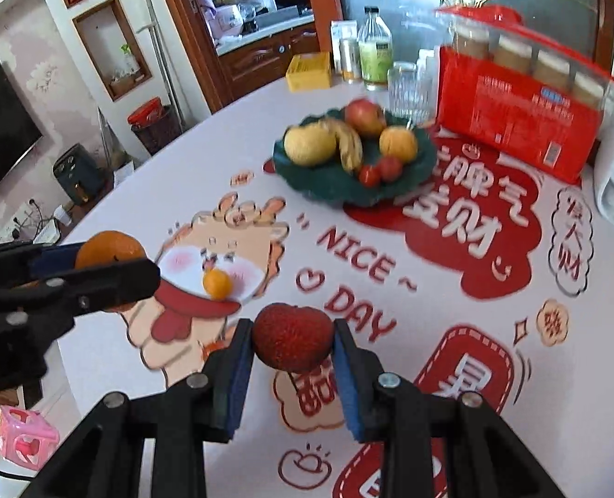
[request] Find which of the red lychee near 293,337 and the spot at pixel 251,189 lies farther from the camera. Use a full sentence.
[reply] Between the red lychee near 293,337 and the spot at pixel 251,189, the object deeper in the scene is the spot at pixel 251,189.
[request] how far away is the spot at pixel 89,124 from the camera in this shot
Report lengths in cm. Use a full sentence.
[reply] From the lens, the spot at pixel 89,124 is about 117.7 centimeters away.
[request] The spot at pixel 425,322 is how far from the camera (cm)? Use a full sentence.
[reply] The distance between the lens and the spot at pixel 425,322 is 25.5 centimeters.
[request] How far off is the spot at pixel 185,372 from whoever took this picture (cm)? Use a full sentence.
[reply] The picture puts the spot at pixel 185,372 at a depth of 26.0 centimeters.
